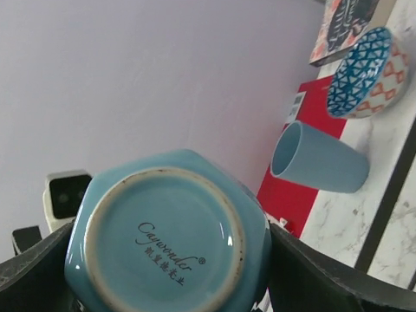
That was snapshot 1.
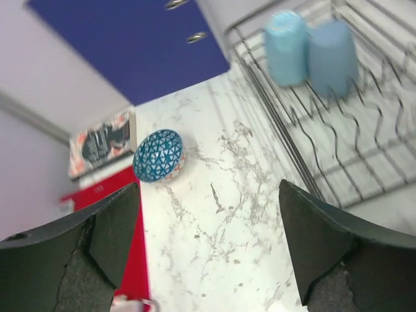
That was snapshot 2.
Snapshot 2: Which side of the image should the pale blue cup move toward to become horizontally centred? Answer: Left
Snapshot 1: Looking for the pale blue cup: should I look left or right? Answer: Right
